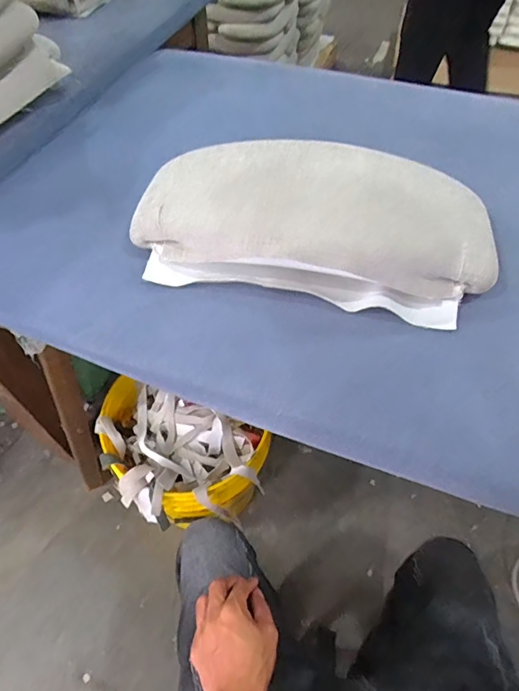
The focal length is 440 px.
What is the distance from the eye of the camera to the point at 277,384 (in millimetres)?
457

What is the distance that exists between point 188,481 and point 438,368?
0.496 meters

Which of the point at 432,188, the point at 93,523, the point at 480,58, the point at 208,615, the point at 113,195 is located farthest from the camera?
the point at 480,58

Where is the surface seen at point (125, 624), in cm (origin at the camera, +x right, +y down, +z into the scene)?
(-29.7, 61.6, 96.9)

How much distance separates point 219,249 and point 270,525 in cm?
83.6

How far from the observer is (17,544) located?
3.421ft

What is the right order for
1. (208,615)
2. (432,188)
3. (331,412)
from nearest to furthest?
1. (331,412)
2. (208,615)
3. (432,188)

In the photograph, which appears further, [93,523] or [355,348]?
[93,523]

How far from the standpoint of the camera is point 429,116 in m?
0.812

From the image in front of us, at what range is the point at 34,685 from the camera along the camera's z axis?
2.919 ft

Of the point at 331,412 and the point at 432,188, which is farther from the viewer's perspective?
the point at 432,188

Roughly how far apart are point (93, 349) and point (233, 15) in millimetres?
1872

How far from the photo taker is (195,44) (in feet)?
3.800

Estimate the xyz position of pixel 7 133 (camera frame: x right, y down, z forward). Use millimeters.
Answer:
(-374, -315, 650)

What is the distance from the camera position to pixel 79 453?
92.7cm

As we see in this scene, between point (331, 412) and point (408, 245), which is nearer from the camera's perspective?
point (331, 412)

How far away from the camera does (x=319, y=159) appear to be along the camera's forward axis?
57.3cm

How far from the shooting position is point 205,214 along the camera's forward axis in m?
0.516

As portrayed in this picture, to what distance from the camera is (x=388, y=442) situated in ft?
1.450

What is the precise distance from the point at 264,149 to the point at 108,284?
27.5 cm

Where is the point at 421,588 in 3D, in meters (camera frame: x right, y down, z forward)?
(0.231, 0.346, 0.624)

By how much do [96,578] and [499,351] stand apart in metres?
0.985

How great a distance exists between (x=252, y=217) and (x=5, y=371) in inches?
22.09
